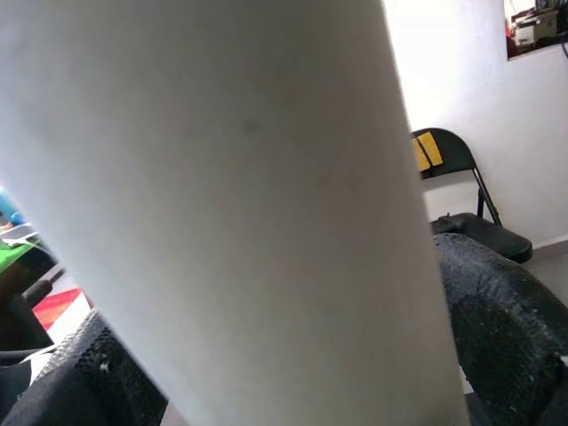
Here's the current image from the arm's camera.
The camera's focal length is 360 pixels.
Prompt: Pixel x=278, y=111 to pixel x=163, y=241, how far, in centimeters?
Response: about 2.6 cm

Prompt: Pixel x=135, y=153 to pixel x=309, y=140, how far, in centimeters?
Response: about 2.9 cm

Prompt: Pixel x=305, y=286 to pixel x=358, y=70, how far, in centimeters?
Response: about 3.8 cm

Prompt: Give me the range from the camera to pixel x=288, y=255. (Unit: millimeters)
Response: about 64 mm

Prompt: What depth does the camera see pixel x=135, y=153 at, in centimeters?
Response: about 5.0 cm

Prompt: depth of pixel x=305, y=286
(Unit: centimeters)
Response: about 6.1 cm

